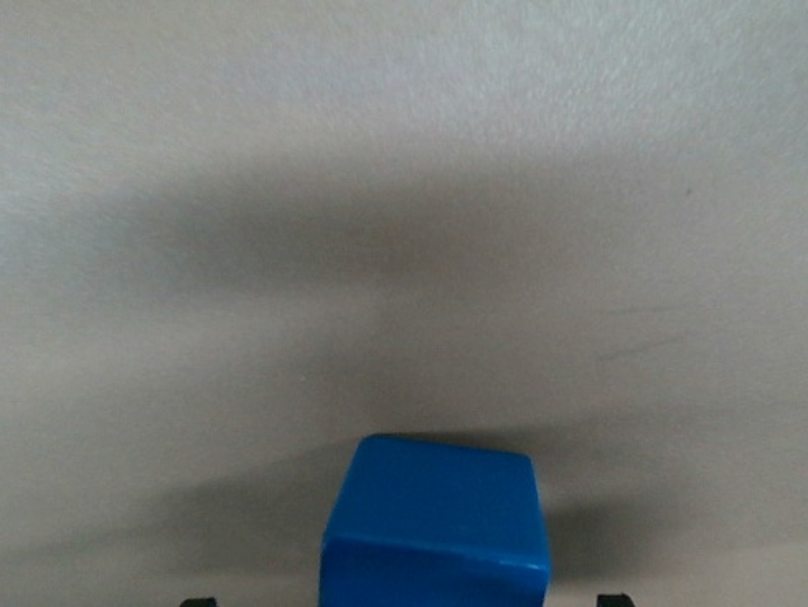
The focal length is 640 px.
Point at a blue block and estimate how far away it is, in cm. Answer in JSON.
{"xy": [436, 566], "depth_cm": 14.0}
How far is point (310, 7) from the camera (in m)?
0.147
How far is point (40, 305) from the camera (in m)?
0.174
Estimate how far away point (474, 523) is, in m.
0.150
